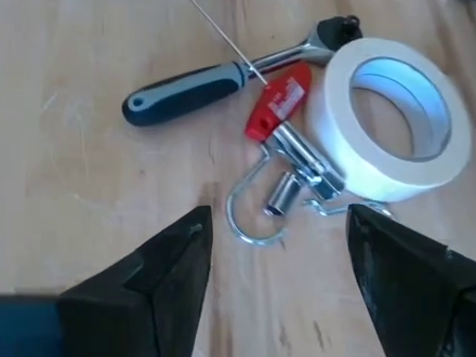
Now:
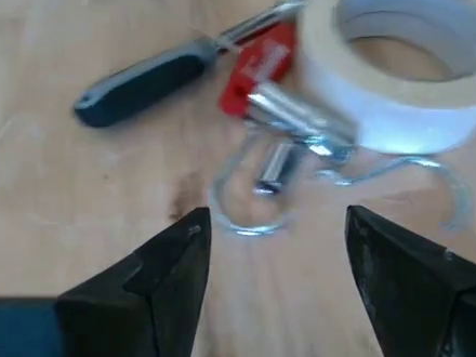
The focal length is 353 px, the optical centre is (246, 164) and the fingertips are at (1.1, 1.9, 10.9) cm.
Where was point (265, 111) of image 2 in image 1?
[280, 144]
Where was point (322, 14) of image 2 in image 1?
[342, 77]
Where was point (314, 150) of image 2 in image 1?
[310, 186]
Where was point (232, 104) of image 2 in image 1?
[255, 132]
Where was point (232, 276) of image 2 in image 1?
[237, 273]
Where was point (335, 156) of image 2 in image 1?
[325, 194]
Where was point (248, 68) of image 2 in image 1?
[273, 104]
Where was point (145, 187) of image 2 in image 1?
[175, 188]
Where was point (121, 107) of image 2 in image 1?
[163, 113]
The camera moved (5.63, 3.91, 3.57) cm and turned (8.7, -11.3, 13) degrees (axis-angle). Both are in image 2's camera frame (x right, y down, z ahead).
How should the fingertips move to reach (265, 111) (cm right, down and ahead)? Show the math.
Match in image 1: (280, 144)
Lens distortion: small
Corrected for the turn = (280, 144) rotated by (-8.7, 11.3, -13) degrees = (353, 182)
Disparity in x = 353 - 265 = 88 px
Pixels from centre = 353 - 246 = 107 px
Depth = (focal length * move right - pixels from centre * move ahead) / disparity = (353 * 5.63 - 107 * 3.57) / 88 = (1987.39 - 381.99) / 88 = 1605.4 / 88 = 18.2 cm
Right of the camera = (x - centre x) * depth / focal length = (265 - 246) * 18.2 / 353 = 1.0 cm
Down from the camera = (y - centre y) * depth / focal length = (111 - 164) * 18.2 / 353 = -2.7 cm
Offset = (right, down, depth) - fingertips = (1.0, -2.7, 18.2) - (1.1, 1.9, 10.9) = (-0.1, -4.6, 7.3) cm
Between the fingers? no
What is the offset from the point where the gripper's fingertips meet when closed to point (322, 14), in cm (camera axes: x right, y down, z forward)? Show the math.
Match in image 1: (342, 77)
Lens distortion: small
Corrected for the turn = (342, 77) rotated by (-8.7, 11.3, -13) degrees = (400, 100)
Disparity in y = 100 - 14 = 86 px
Pixels from centre = 100 - 164 = -64 px
Depth = (focal length * move down - pixels from centre * move ahead) / disparity = (353 * 3.91 - (-64) * 3.57) / 86 = (1380.23 - (-228.48)) / 86 = 1608.71 / 86 = 18.7 cm
Right of the camera = (x - centre x) * depth / focal length = (322 - 246) * 18.7 / 353 = 4.0 cm
Down from the camera = (y - centre y) * depth / focal length = (14 - 164) * 18.7 / 353 = -7.9 cm
Offset = (right, down, depth) - fingertips = (4.0, -7.9, 18.7) - (1.1, 1.9, 10.9) = (2.9, -9.8, 7.8) cm
Between the fingers? no
